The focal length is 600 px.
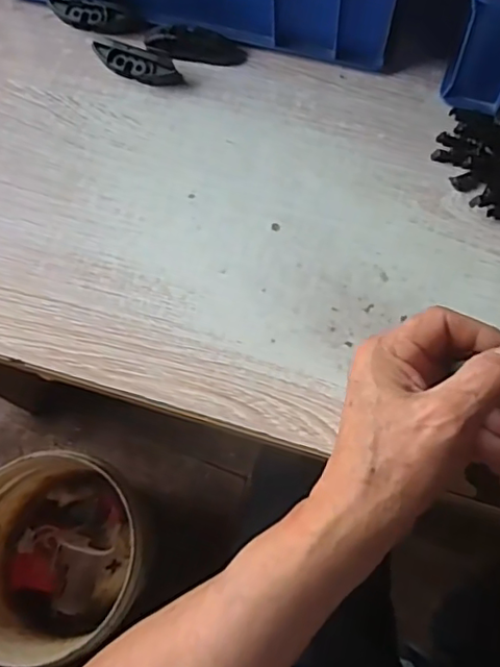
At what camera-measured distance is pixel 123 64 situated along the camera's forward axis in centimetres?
45.0

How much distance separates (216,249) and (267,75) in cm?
15.8

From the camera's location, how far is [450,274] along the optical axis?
0.396 m

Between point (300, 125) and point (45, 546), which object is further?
point (45, 546)

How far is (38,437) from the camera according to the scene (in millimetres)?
1153

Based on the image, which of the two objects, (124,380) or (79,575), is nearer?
(124,380)

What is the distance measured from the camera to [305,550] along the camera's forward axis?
0.960 ft

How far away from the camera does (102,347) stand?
0.396 metres

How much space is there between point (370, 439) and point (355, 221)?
0.598ft

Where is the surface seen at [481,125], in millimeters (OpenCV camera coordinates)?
(173, -156, 423)

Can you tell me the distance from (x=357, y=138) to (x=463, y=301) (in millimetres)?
146

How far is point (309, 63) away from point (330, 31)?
4.0 cm

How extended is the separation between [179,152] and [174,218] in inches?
2.21

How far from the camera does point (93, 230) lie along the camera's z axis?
16.69 inches

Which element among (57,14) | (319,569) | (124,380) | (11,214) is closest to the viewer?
(319,569)

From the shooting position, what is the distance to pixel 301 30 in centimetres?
43.8

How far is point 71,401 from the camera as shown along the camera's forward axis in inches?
44.59

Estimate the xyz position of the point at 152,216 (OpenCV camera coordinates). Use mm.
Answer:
(-69, -86, 426)

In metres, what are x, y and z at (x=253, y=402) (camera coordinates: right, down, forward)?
(0.003, 0.041, 0.381)

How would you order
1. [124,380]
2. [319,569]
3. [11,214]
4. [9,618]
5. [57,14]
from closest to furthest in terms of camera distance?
[319,569]
[124,380]
[11,214]
[57,14]
[9,618]

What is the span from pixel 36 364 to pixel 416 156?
30.0 cm

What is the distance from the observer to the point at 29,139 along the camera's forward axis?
451 millimetres

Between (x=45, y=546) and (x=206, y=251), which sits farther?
(x=45, y=546)
